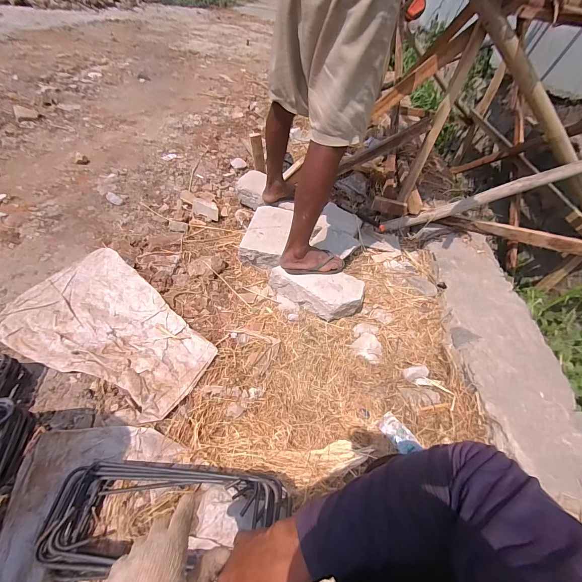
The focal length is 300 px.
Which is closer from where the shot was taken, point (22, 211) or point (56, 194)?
point (22, 211)

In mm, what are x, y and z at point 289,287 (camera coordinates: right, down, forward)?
(-6, -14, 1082)

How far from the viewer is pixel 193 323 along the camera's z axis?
0.990 m

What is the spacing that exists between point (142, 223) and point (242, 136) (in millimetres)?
1258

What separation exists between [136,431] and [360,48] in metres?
1.076

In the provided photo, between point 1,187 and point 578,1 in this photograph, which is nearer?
point 1,187

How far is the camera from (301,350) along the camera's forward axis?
929 millimetres

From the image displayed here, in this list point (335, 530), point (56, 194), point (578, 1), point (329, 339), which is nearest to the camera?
point (335, 530)

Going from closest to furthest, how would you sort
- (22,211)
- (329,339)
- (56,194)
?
(329,339) → (22,211) → (56,194)

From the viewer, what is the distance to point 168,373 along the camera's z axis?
2.756ft

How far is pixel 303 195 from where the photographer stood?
89.6cm

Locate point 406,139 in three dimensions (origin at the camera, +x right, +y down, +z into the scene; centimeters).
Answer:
(54.1, -71.1, 138.8)

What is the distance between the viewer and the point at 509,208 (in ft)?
7.611

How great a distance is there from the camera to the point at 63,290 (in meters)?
1.035

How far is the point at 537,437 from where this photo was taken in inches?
31.60

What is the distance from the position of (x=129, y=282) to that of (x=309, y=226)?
2.184 feet

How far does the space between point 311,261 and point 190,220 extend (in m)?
0.666

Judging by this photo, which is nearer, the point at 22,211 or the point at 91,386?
the point at 91,386

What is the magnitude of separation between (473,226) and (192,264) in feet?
4.696

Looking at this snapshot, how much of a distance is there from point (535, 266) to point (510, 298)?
43.80 inches

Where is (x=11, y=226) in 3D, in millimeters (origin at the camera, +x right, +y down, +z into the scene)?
(-1188, -275, 1259)

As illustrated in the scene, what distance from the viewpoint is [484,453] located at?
11.37 inches

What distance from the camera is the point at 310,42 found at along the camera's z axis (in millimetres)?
733
